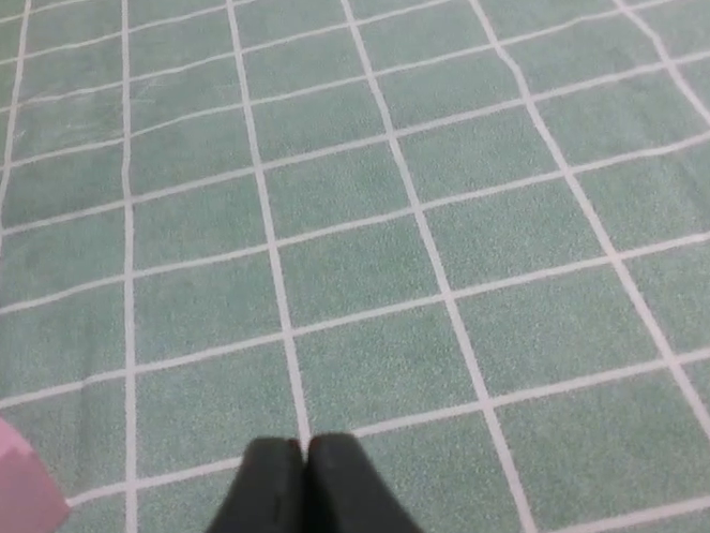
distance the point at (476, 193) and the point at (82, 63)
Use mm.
Estimated: 202 millimeters.

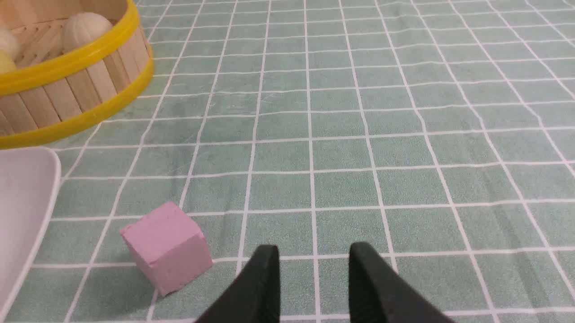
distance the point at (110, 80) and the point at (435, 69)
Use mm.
Estimated: 329 millimeters.

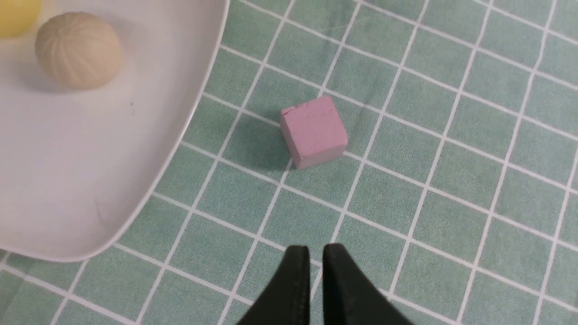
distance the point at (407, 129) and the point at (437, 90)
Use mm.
Estimated: 42 millimeters.

